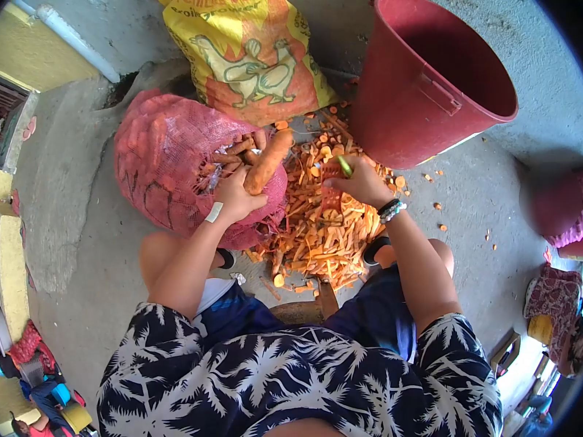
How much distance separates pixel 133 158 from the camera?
56.8cm

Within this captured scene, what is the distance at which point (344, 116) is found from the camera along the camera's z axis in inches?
32.73

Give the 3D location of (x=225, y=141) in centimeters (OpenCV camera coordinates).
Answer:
(-21.3, -25.2, 68.1)

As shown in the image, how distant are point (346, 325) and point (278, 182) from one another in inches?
16.76

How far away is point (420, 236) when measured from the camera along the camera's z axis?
0.296m

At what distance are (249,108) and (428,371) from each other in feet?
2.586

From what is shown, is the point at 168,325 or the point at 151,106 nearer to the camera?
the point at 168,325

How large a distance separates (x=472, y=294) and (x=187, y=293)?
1153 millimetres

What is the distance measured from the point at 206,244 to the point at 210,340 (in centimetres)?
17.2

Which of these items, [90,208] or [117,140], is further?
[90,208]

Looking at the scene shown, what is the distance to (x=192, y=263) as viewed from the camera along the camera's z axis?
315 mm

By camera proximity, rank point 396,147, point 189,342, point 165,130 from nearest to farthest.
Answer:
point 189,342
point 165,130
point 396,147

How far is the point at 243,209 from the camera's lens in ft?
1.192

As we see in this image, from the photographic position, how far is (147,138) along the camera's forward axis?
0.556 m

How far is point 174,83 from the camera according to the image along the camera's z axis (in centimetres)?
86.1

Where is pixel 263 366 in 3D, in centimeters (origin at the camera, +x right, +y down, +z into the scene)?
(-2.6, 15.0, 19.0)

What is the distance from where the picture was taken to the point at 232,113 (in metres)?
0.683

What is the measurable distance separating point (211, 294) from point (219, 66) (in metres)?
0.626

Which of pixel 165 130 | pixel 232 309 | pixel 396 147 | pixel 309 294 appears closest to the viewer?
pixel 232 309

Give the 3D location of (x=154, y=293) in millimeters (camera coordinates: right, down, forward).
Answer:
(-214, 120, 292)

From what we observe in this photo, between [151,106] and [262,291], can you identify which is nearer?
[151,106]

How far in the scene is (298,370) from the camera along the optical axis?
0.195 metres

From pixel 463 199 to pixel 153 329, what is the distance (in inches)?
44.61
